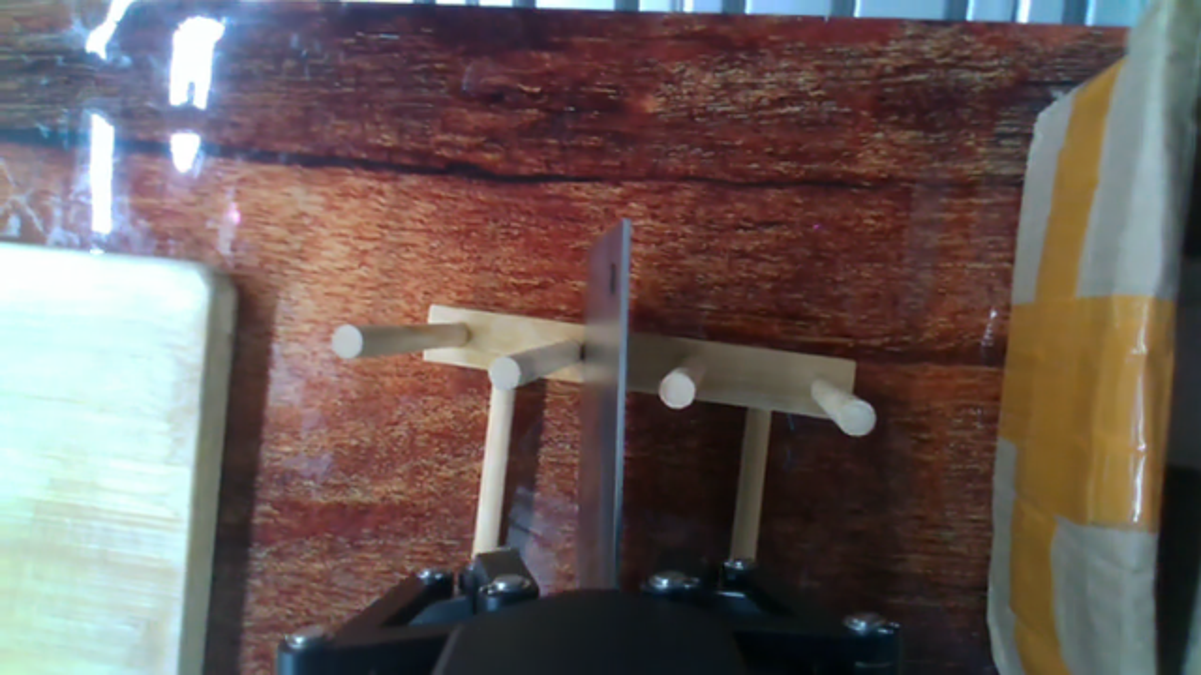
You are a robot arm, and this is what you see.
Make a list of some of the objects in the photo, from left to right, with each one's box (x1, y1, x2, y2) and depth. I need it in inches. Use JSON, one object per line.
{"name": "wooden cutting board", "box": [0, 244, 236, 675], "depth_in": 12.9}
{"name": "wooden peg rack", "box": [332, 306, 876, 559], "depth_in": 12.6}
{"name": "white and yellow striped box", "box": [989, 0, 1201, 675], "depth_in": 7.8}

